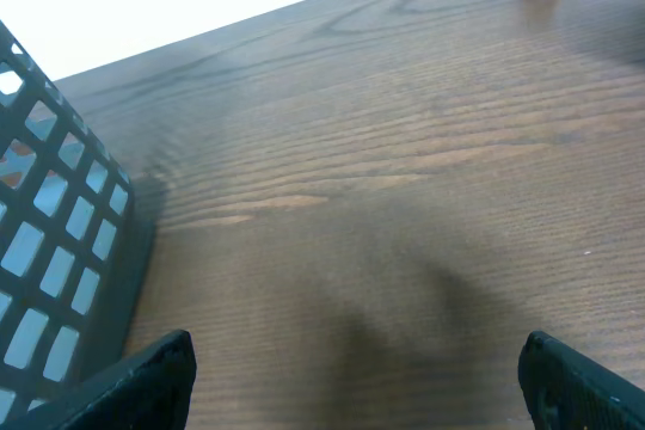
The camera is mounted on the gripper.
the grey basket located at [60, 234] lateral offset from jaws: 16 cm left.
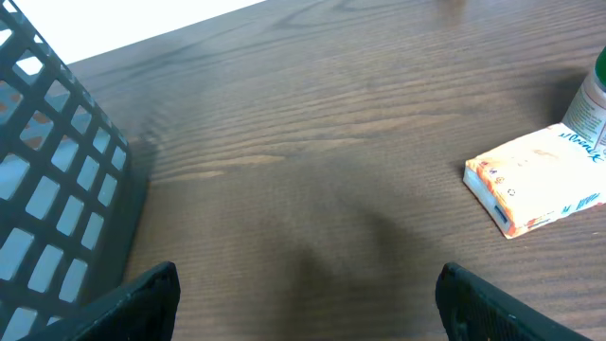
the grey basket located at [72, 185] lateral offset from jaws: 16 cm left.
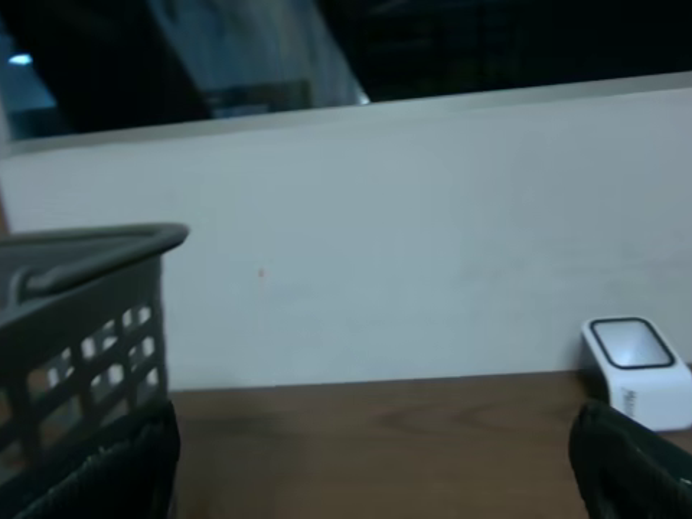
the grey basket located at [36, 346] lateral offset from jaws: 14 cm left.
